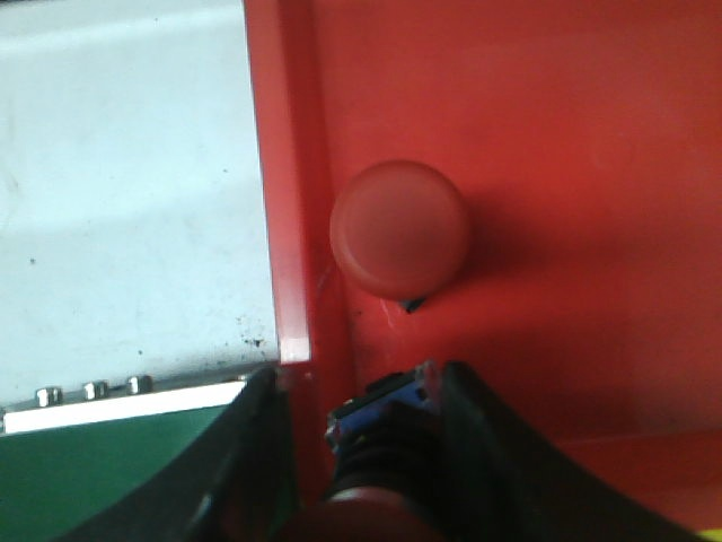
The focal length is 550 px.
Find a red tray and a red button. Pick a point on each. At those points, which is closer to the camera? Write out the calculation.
Red tray: pixel (570, 113), depth ≈ 22.8 cm
Red button: pixel (399, 217), depth ≈ 14.9 cm
Comparison: 14.9 < 22.8
Closer to the camera: red button
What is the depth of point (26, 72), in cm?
25.0
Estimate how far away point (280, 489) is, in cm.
10.5
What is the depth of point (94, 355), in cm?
23.1
